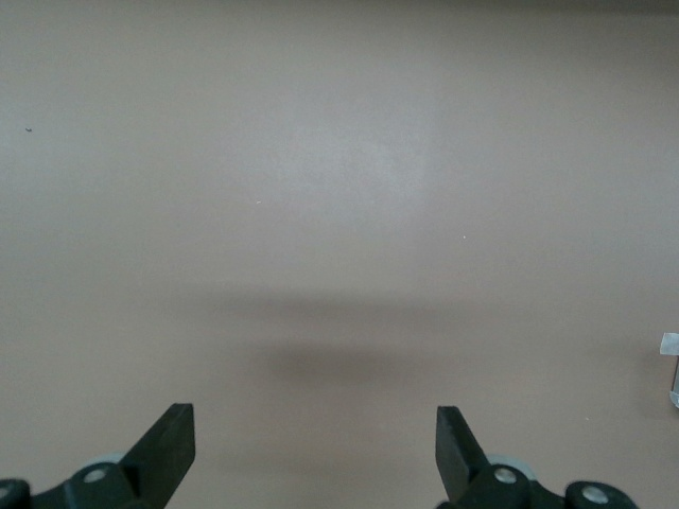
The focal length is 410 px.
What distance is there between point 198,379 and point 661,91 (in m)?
0.714

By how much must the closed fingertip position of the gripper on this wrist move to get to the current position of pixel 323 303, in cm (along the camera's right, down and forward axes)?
(-1.6, -0.3, 38.5)

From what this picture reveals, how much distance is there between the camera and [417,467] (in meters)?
0.570

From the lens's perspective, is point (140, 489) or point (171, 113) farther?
point (171, 113)

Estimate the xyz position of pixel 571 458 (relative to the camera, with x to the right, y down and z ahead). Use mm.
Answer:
(319, 279, 568)

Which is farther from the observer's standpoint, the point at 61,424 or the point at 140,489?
the point at 61,424

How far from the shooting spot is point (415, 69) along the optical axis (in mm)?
521

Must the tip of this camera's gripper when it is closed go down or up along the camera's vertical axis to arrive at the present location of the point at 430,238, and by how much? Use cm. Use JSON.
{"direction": "up", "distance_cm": 9.0}

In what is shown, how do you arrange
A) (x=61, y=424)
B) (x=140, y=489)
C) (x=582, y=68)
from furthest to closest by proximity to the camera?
(x=61, y=424), (x=582, y=68), (x=140, y=489)

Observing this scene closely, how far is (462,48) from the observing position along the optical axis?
1.699ft

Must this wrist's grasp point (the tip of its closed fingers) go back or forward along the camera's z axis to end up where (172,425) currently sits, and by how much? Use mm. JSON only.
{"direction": "back", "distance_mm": 32}

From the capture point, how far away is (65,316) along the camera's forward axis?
0.552 m

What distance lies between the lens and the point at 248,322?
552mm

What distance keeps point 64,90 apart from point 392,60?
42.3 centimetres

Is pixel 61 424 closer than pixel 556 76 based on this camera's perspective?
No

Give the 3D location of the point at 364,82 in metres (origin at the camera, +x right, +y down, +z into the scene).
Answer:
(0.027, -0.226, 0.522)

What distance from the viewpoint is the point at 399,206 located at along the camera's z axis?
0.537 meters

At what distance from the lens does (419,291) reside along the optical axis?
1.796ft

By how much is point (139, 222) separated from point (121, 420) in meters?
0.276

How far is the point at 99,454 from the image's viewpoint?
0.568 metres

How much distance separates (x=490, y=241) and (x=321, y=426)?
34.0 cm

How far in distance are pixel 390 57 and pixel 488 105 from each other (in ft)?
0.456

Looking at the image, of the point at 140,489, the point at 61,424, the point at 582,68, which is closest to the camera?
the point at 140,489

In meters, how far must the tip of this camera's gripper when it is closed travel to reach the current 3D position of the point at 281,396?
0.423

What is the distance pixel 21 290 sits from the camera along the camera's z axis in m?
0.549

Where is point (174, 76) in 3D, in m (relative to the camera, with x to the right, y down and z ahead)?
(-0.215, -0.233, 0.522)

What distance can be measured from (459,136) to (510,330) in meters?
0.266
